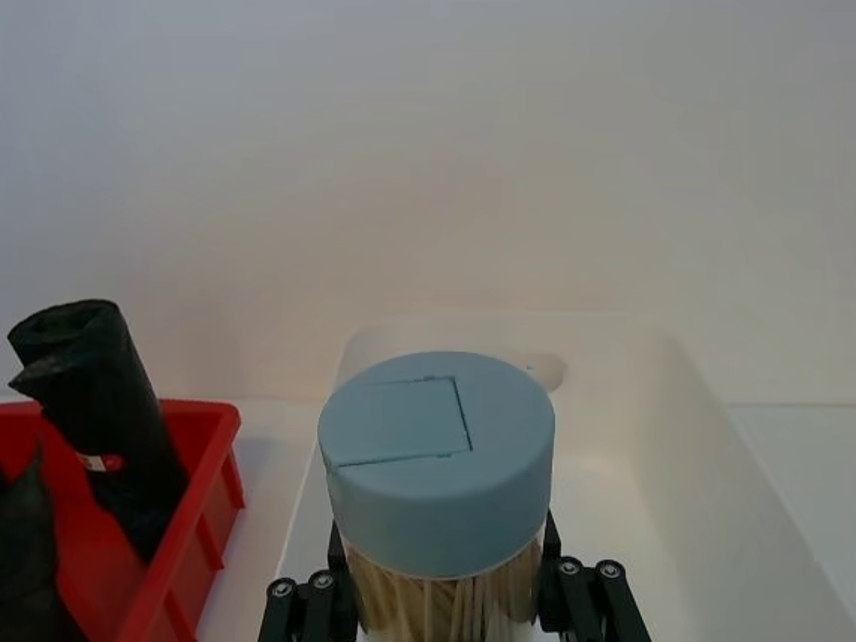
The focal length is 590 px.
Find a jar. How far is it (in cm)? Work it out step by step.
Location: (436, 442)
Edge pixels: (332, 511), (550, 493)
Apparent span = √((550 - 332)² + (511 - 493)²) = 219 px
True span ≈ 4.1 cm
Distance from the camera = focal length · true span / apparent span = 590 · 4.1 / 219 = 11.0 cm
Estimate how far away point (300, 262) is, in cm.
41.9
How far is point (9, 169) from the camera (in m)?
0.390
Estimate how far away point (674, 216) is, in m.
0.381
